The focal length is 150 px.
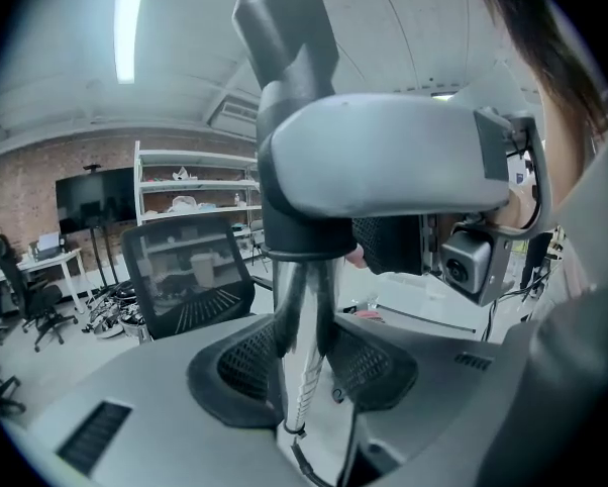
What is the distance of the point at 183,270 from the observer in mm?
437

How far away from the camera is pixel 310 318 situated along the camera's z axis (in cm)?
7.6

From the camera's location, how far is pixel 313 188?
4.9 cm

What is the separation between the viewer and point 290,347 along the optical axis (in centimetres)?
8.1

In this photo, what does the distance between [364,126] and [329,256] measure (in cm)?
5.1

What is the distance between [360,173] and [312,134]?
0.065 feet

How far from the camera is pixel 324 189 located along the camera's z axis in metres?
0.05

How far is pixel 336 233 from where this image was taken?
2.69 inches

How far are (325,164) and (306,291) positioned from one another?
0.182ft

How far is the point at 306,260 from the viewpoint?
0.219ft

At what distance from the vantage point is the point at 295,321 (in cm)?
7.6

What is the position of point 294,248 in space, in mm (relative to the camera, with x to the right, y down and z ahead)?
(-4, 2, 67)

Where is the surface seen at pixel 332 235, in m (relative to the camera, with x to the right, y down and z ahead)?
(0.013, -0.003, 0.068)

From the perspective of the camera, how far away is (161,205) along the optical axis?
6.257 feet

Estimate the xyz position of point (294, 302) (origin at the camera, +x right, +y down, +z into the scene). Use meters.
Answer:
(-0.005, 0.029, 0.074)

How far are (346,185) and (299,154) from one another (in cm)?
1.9
